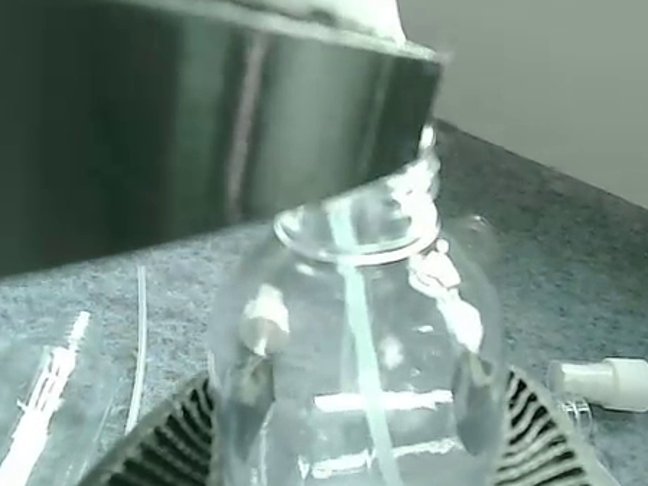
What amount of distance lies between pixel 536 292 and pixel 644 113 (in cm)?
16.4

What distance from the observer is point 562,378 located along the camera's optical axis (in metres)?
0.281

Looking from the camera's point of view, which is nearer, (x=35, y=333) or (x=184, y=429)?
(x=184, y=429)

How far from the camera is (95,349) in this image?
26.9cm

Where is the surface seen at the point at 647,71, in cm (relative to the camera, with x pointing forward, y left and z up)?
(40.9, -20.8, 11.0)

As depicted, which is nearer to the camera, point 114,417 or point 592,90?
point 114,417

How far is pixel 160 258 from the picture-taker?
32.0cm

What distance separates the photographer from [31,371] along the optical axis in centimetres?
25.6

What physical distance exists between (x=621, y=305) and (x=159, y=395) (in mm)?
249

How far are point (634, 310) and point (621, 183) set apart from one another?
0.132 meters

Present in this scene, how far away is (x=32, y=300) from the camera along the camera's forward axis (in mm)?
285

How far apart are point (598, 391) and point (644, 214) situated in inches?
8.16

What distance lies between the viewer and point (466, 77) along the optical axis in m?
0.478

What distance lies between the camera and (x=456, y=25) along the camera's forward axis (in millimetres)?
465

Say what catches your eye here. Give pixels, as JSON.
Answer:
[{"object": "clear bottle", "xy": [357, 381]}]

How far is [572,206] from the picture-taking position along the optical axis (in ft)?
1.413

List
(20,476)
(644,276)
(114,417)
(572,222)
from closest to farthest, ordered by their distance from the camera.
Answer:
(20,476), (114,417), (644,276), (572,222)

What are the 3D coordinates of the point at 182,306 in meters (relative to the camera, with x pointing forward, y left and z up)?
(0.298, 0.064, -0.029)
